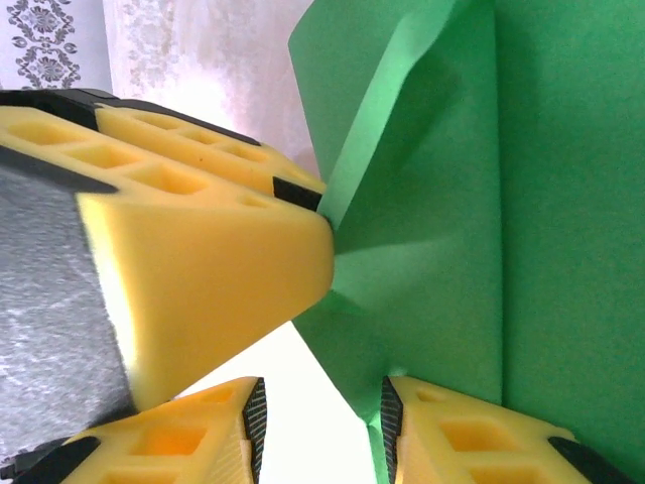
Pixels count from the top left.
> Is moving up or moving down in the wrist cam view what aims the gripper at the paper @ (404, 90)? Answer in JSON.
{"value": "up"}
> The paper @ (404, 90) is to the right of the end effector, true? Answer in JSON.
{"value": true}
